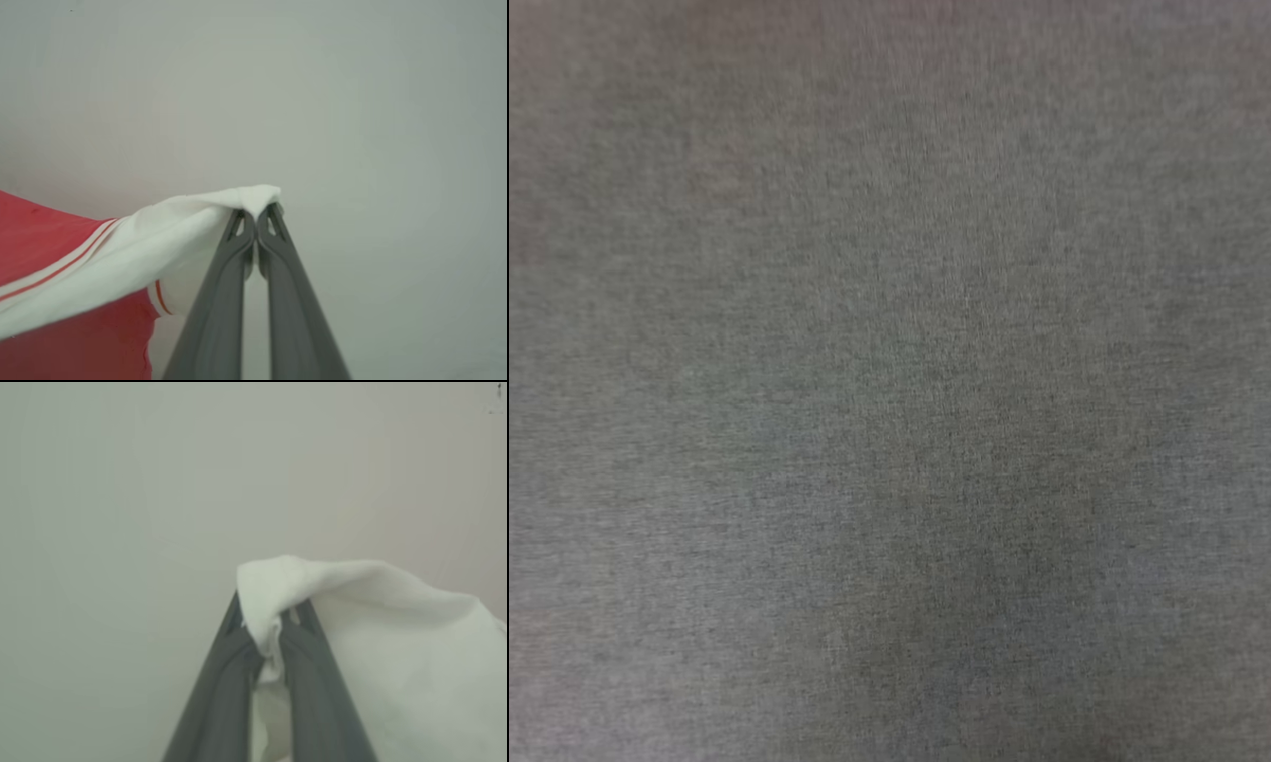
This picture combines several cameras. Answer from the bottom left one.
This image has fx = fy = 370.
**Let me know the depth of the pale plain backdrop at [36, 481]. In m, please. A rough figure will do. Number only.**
0.33

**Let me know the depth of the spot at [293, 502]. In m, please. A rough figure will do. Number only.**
0.29

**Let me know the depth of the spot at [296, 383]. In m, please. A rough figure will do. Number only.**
0.33

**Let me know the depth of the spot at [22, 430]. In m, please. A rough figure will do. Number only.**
0.32

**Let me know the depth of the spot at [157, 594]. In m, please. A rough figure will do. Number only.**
0.29

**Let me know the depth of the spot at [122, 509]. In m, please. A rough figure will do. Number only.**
0.31

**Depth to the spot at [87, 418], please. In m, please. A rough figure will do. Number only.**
0.33

